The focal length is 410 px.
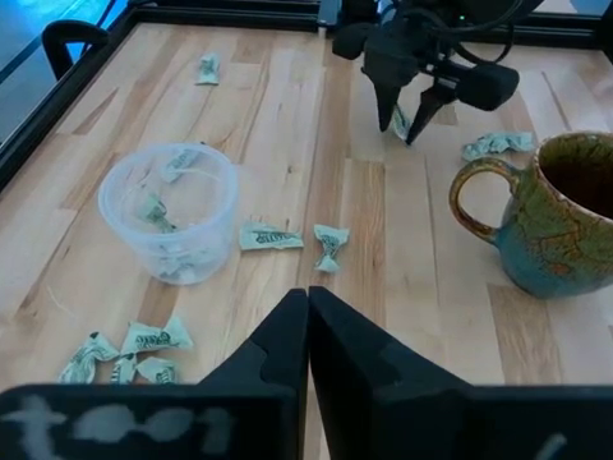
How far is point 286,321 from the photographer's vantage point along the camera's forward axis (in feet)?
0.270

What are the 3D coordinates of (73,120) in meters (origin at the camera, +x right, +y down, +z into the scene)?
(-0.289, -0.135, 0.489)

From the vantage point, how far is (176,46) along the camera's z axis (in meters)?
0.618

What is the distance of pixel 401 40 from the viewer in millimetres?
385

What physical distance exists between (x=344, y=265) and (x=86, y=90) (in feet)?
1.403

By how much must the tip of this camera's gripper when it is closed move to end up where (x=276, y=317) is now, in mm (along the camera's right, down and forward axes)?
(-8, -2, -25)

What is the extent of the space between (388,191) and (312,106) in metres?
0.166

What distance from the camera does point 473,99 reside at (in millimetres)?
398

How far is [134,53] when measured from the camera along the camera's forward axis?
601 millimetres

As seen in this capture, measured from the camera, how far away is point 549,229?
30.0 centimetres

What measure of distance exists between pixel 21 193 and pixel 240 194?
0.757 feet

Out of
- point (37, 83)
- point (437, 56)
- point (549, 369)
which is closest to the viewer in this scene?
point (549, 369)

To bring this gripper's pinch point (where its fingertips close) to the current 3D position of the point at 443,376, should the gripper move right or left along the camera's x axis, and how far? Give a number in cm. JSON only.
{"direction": "right", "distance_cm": 1.9}

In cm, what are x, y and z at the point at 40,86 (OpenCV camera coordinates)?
(-136.2, -73.6, 200.6)

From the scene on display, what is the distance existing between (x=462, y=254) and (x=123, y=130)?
399mm

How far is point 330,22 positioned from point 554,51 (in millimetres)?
336

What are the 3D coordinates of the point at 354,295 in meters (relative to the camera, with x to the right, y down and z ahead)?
(0.040, 0.056, 0.353)

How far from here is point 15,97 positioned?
193.5 cm

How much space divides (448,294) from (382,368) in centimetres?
31.6

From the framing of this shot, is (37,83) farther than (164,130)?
Yes

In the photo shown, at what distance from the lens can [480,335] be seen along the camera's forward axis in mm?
337

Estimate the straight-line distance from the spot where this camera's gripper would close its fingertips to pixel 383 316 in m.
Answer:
0.246

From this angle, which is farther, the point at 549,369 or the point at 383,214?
the point at 383,214

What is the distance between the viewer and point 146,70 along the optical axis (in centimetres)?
57.0

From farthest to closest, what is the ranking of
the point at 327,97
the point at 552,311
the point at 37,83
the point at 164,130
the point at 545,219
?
the point at 37,83 > the point at 327,97 > the point at 164,130 > the point at 552,311 > the point at 545,219

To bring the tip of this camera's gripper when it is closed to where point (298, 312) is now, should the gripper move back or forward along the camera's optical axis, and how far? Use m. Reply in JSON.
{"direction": "back", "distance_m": 0.023}

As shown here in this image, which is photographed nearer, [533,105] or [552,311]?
[552,311]
